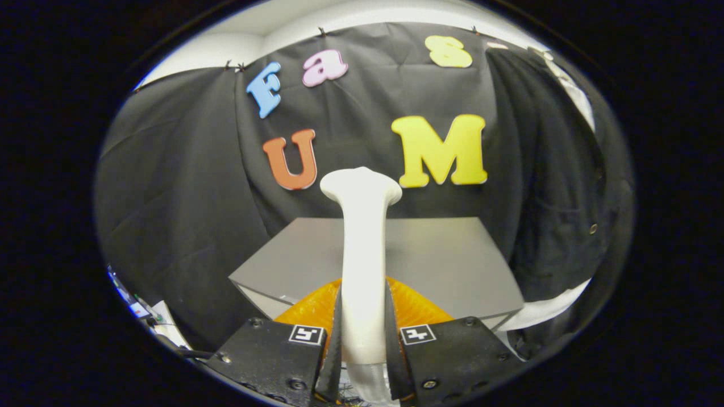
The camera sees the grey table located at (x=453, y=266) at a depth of 261 mm.
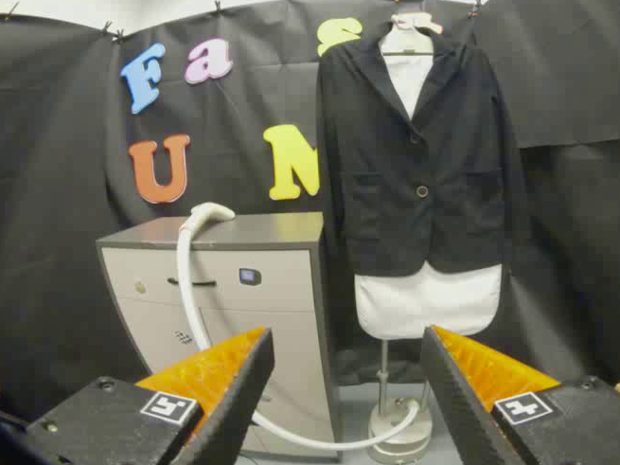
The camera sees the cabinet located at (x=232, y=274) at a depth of 565 mm.
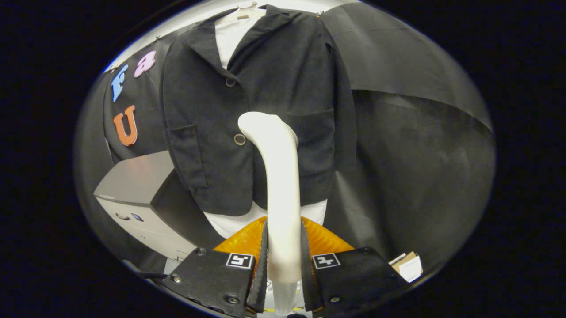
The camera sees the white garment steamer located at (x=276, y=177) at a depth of 131 mm.
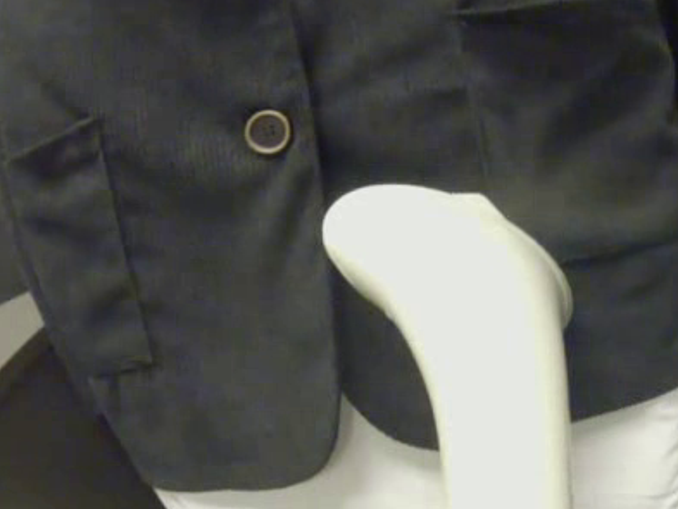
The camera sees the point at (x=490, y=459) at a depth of 115 mm.
